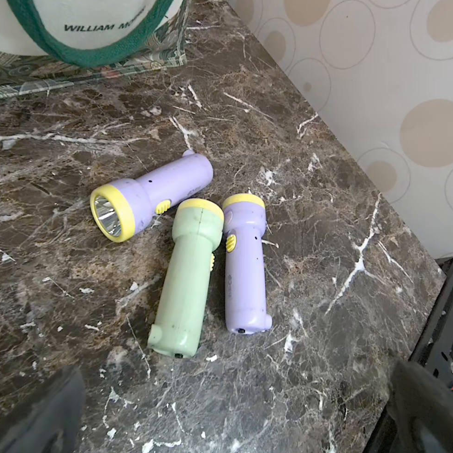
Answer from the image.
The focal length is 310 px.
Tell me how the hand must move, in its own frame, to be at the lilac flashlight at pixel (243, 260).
right 6 mm, down 80 mm, forward 169 mm
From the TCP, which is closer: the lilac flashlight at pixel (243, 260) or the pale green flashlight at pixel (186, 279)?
the pale green flashlight
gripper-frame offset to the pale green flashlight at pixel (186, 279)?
left 40 mm, down 73 mm, forward 134 mm
